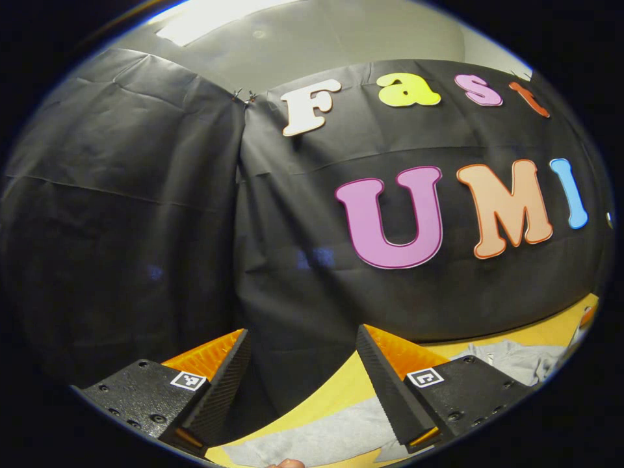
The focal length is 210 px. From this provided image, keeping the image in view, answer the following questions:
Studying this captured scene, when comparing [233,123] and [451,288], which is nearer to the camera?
[451,288]

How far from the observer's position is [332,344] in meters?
0.62

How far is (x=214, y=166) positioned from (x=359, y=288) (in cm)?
63.8

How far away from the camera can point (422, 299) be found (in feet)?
1.77

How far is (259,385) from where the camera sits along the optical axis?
1.955 ft

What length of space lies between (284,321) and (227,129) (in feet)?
2.74

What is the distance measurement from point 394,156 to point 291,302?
619 mm

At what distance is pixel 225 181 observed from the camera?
0.65 metres

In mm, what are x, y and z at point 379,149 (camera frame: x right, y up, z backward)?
(212, 297, -570)

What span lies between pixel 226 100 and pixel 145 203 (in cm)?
67.2

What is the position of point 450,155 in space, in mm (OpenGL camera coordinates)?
(418, 268, -484)

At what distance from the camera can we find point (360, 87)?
59.8 cm

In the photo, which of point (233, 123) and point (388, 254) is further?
point (233, 123)

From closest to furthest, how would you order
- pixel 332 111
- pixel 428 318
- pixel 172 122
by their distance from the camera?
1. pixel 172 122
2. pixel 428 318
3. pixel 332 111

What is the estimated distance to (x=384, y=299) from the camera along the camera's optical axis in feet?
1.90

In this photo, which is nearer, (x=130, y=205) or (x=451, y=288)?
(x=130, y=205)

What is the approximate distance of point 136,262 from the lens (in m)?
0.32

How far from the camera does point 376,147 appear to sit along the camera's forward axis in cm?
57.6

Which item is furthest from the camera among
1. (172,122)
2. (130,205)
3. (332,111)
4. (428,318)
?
(332,111)

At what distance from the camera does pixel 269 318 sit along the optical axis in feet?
2.10

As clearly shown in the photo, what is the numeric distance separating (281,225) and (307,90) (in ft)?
2.19

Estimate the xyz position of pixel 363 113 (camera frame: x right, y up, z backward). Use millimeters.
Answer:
(181, 472, -592)

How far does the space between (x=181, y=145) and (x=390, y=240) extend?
682 mm
